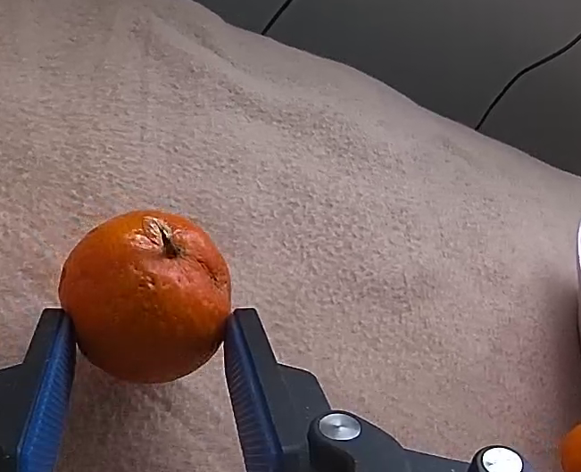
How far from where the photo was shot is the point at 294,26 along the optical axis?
42.2 centimetres

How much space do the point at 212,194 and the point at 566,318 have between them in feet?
0.680

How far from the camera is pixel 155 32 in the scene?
0.234 metres

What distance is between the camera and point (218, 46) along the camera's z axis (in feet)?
0.822

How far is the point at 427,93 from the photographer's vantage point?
494 millimetres

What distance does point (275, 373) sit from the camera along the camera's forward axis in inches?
3.98

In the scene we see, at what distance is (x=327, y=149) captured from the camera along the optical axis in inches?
9.70

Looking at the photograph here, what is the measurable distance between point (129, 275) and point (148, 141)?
96 mm

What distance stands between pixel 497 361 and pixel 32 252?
0.189 meters

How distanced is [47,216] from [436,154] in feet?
0.707

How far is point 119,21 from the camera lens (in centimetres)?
22.7

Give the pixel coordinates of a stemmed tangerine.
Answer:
[145,294]

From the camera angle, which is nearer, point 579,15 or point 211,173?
point 211,173

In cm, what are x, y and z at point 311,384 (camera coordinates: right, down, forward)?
(0.5, 2.8, 10.1)

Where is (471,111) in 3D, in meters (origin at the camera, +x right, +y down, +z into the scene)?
(0.185, -0.117, 0.517)

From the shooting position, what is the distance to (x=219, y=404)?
5.85 inches

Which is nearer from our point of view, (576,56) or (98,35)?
(98,35)

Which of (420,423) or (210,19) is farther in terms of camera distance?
(210,19)
